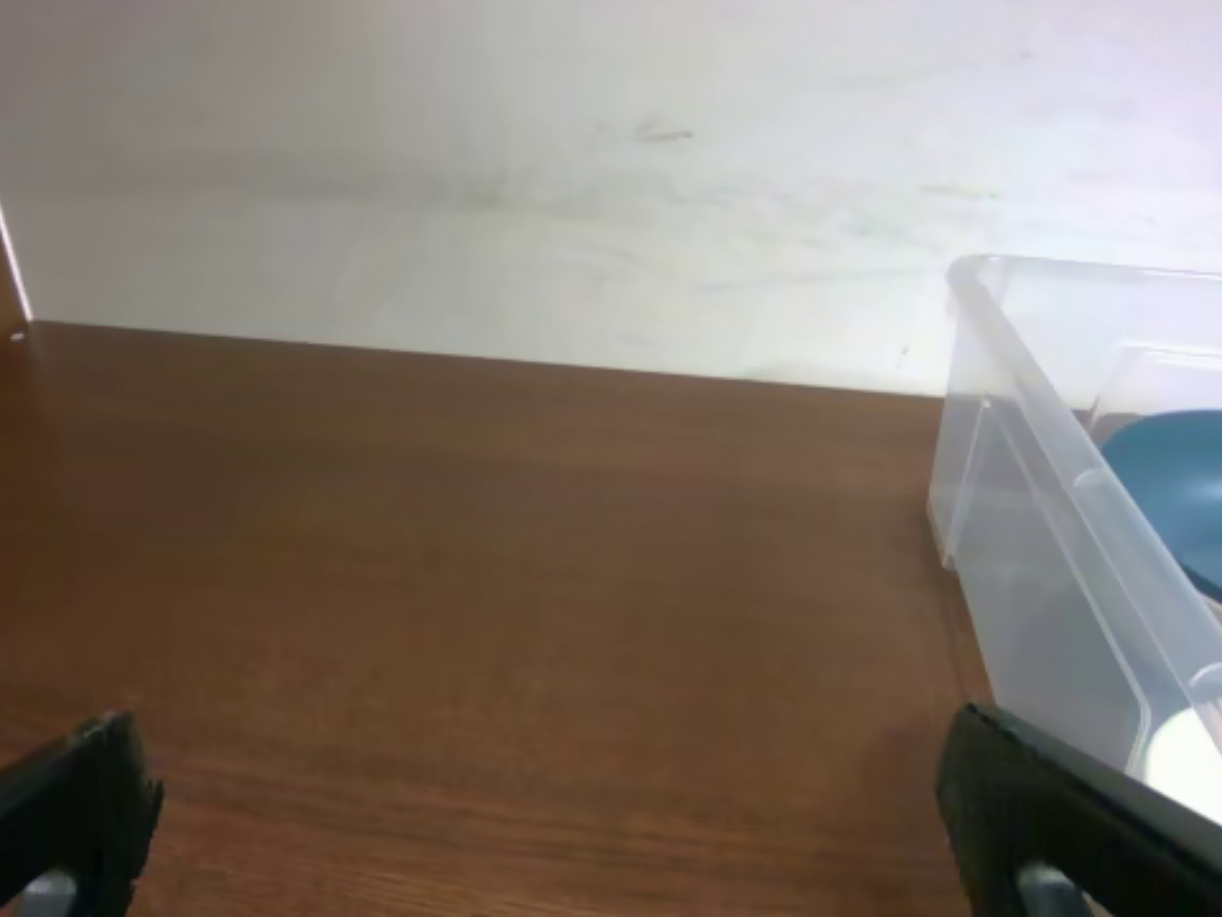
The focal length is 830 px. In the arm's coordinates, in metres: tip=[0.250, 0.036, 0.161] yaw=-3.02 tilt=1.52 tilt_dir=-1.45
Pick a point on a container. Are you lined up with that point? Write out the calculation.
Container: pixel (1093, 345)
Spot straight below the gripper: below the image
Gap right in the image ≈ 0.280 m
Gap up in the image ≈ 0.336 m
Image right, in the arm's axes = (cos(yaw), sin(yaw)) = (cos(-3.02), sin(-3.02)) = (-0.993, -0.121)
Image up, in the arm's axes = (-sin(yaw), cos(yaw)) = (0.121, -0.993)
Move = gap right × image right + gap up × image up = 0.280 × (-0.993, -0.121) + 0.336 × (0.121, -0.993) = (-0.237, -0.368) m
New position = tip + move = (0.250, 0.036) + (-0.237, -0.368) = (0.013, -0.332) m
Length of the move = √((-0.237)² + (-0.368)²) = 0.438 m
Lined up (within 0.02 m)? 0.438 ≥ 0.02, so no
